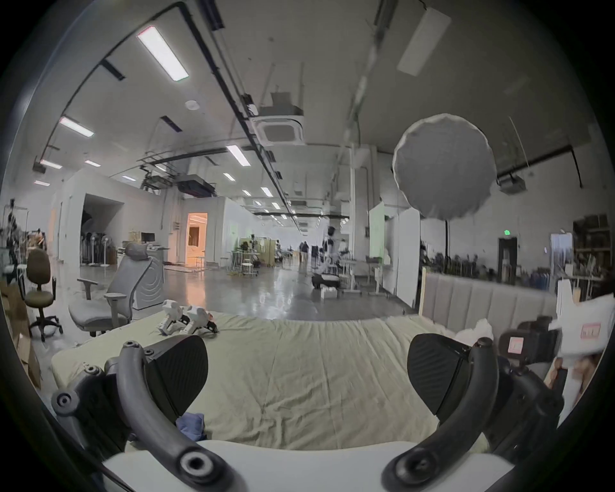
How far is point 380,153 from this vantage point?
642.5 centimetres

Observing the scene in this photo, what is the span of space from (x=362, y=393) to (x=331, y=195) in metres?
8.145

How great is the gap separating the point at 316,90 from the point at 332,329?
5.438m

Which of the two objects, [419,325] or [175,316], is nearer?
[175,316]

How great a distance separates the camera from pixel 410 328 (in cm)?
99.0

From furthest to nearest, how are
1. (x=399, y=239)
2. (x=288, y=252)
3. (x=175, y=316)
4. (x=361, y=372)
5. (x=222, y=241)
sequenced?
(x=288, y=252), (x=222, y=241), (x=399, y=239), (x=175, y=316), (x=361, y=372)

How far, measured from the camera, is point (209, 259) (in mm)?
6632

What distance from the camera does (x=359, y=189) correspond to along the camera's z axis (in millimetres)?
6243

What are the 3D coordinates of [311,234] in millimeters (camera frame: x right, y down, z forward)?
(139, -542, 8140)

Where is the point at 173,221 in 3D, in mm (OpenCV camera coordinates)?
(-5569, -1032, 6166)

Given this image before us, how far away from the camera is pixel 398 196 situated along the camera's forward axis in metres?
6.547

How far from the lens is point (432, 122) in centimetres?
82.9

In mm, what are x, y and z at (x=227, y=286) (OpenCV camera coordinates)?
(-1980, 993, 4144)

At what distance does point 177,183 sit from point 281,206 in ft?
15.567

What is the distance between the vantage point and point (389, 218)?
4.143 metres

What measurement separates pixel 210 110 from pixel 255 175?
3.588m

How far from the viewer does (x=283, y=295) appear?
3783 millimetres

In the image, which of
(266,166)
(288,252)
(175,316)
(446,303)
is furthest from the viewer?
(288,252)

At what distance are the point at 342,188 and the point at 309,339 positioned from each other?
287.57 inches

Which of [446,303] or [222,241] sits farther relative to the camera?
[222,241]

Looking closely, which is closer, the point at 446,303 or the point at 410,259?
the point at 446,303

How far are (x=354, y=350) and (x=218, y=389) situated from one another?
0.642m

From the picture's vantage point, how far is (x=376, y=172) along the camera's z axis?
6.156m
